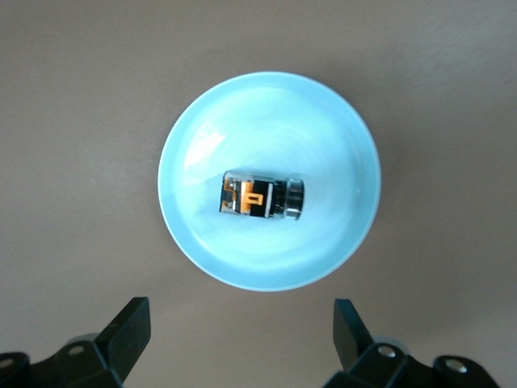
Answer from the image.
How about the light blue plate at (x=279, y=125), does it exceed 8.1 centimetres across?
yes
